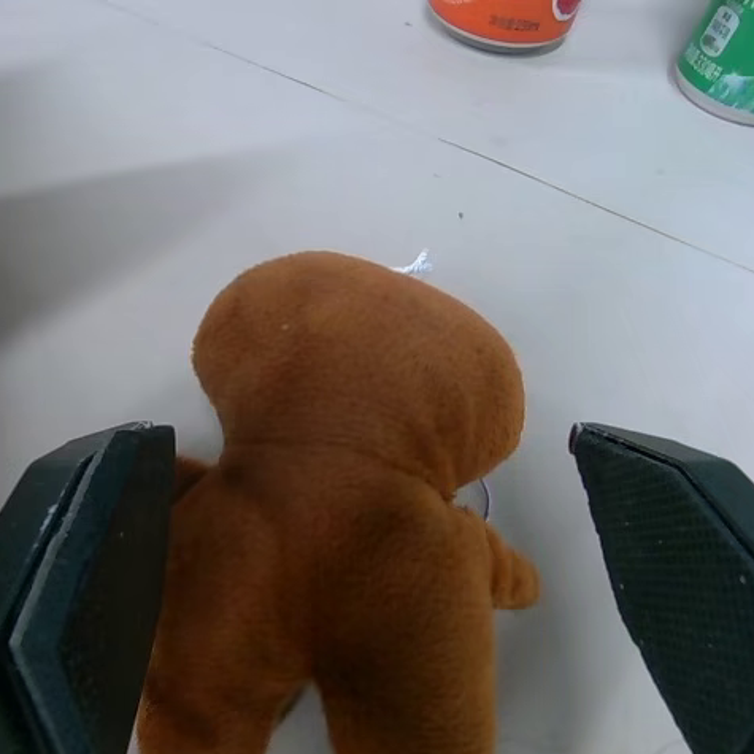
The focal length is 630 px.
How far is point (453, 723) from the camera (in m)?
0.093
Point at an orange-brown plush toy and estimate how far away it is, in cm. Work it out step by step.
Pixel: (353, 373)
Opposite edges: (327, 728), (394, 270)
Size in the image = sqrt((394 - 327)^2 + (728 - 270)^2) = 463 px
Physical size: about 8.5 cm
Distance from the camera = focal length * physical size / size in the image = 630 * 8.5 / 463 = 11.6 cm
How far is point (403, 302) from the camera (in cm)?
12.2
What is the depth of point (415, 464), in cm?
10.9
